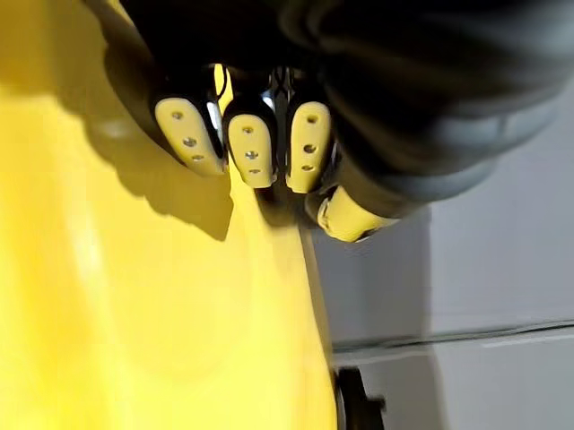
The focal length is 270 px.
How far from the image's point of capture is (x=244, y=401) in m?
0.12

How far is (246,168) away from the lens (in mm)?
108

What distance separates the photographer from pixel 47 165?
6.0 cm

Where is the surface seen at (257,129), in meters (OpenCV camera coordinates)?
(-0.013, -0.031, 0.090)

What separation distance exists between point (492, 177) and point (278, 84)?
82.2 centimetres

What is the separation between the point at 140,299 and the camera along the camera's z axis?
74 millimetres

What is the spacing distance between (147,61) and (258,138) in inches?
1.85

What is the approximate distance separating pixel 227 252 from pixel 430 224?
0.73 metres

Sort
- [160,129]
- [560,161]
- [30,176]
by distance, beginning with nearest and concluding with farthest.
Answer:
[30,176], [160,129], [560,161]

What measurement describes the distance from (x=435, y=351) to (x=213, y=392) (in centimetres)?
85.6

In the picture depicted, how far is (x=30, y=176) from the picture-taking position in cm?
5.8

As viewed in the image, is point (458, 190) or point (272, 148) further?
point (272, 148)

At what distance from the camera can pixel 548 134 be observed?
0.70 meters

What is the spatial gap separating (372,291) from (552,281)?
0.49 m

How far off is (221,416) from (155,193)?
0.282 feet

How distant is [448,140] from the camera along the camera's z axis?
0.05 m

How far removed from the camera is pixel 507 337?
76.0 cm

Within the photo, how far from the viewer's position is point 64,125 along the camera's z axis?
0.07 m

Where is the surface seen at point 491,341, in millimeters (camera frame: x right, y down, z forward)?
(553, 344, 762)

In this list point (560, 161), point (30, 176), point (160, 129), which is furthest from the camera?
point (560, 161)

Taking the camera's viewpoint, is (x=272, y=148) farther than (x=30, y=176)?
Yes

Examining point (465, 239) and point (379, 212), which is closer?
point (379, 212)

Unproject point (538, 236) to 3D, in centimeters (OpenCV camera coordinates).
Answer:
(65.8, 4.1, 73.0)
